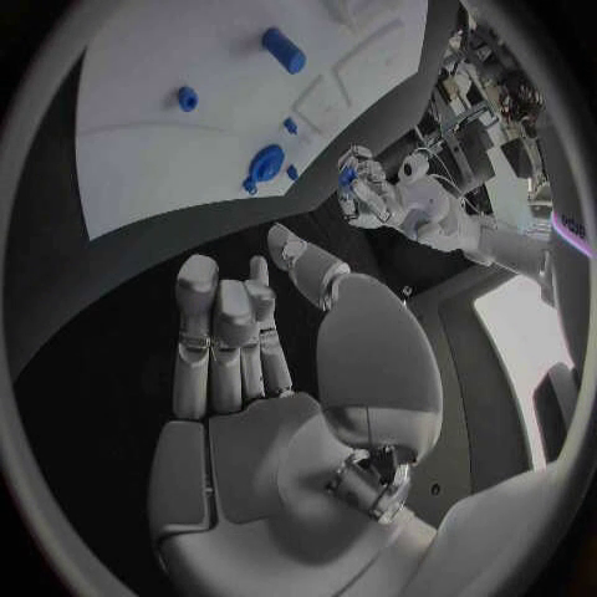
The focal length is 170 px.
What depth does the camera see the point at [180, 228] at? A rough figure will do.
23 centimetres

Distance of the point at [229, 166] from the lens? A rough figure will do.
19 centimetres

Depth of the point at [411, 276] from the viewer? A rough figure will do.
254 centimetres

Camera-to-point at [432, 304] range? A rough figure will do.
227 centimetres

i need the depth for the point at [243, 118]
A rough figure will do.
13 centimetres

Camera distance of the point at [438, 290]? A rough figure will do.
223 centimetres

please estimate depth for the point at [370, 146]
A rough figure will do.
44 centimetres

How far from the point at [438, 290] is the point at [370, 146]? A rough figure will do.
287 centimetres

